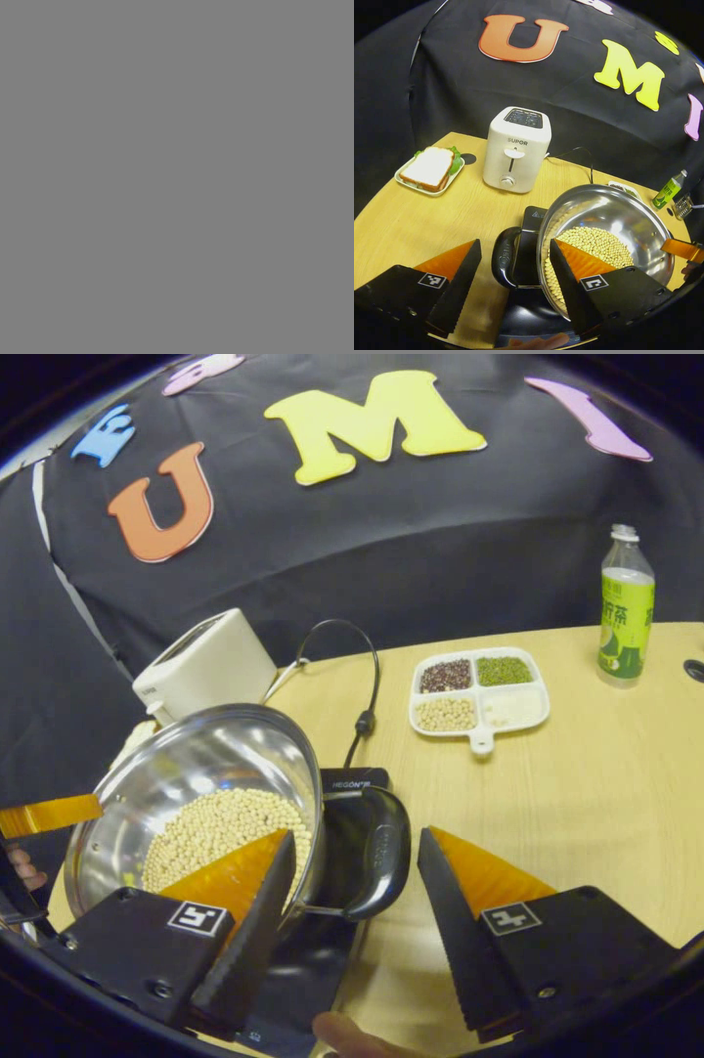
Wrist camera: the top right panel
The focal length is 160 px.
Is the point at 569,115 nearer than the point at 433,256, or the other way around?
the point at 433,256

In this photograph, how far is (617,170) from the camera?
0.628 m

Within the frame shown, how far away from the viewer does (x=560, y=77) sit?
419 millimetres

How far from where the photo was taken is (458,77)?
0.410 metres

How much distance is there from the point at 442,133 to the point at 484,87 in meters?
0.276

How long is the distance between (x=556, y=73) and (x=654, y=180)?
74.4 cm

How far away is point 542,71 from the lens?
0.410m

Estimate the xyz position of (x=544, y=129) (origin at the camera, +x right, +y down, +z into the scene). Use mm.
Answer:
(29, -97, 278)

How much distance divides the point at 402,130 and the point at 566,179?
2.173 ft

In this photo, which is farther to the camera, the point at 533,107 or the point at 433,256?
the point at 533,107

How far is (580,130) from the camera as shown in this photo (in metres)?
0.533

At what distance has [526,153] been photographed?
266 mm

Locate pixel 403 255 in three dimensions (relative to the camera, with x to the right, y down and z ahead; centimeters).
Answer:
(-18.7, 13.8, 14.4)

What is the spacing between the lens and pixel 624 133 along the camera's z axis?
1.724 feet

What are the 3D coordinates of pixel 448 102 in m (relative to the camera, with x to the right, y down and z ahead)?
(-0.296, -0.314, 0.470)

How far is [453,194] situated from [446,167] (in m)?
0.066

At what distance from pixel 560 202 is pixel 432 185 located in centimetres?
22.3

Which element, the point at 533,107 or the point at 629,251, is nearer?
the point at 629,251

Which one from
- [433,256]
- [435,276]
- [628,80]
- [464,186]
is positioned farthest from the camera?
[628,80]

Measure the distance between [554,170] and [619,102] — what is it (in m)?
0.408

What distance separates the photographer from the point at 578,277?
7.7 centimetres

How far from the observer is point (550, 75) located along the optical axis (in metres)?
0.419

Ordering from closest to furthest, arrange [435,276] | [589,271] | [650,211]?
[435,276], [589,271], [650,211]
